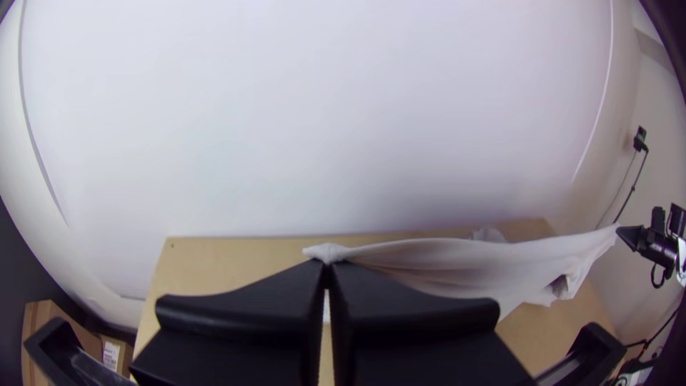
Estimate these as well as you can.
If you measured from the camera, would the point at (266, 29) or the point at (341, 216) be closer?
the point at (266, 29)
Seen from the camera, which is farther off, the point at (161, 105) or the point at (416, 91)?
the point at (416, 91)
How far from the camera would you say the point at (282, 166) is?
434 millimetres
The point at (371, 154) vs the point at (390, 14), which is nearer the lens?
the point at (390, 14)
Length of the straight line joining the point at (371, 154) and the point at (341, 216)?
157 millimetres
